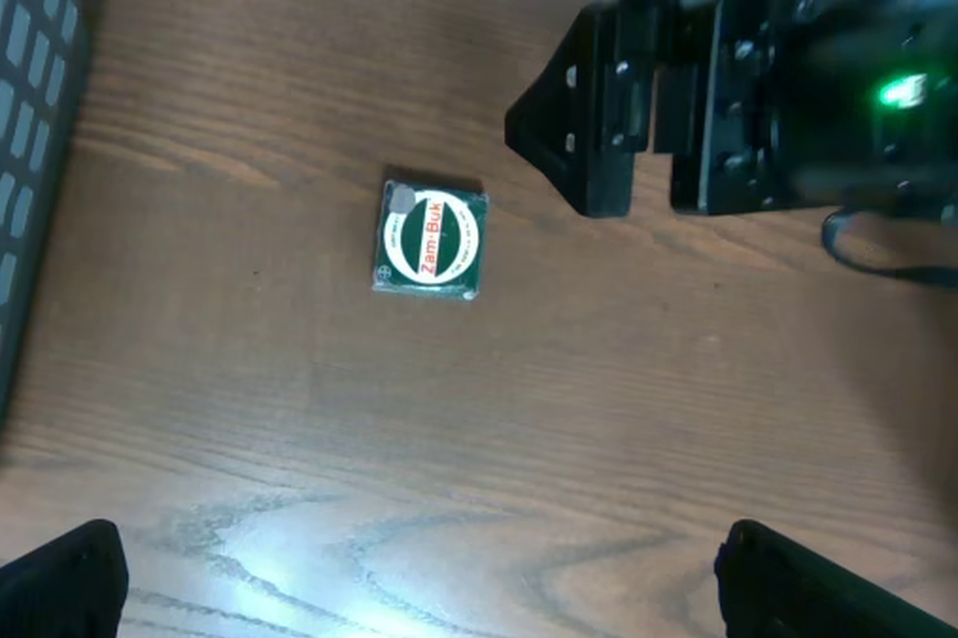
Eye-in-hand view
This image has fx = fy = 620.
Operator: Please estimate the fingertips' distance from the small green Zam-Buk box at (435, 218).
A. 8 cm
B. 19 cm
C. 29 cm
D. 12 cm
Robot: C.
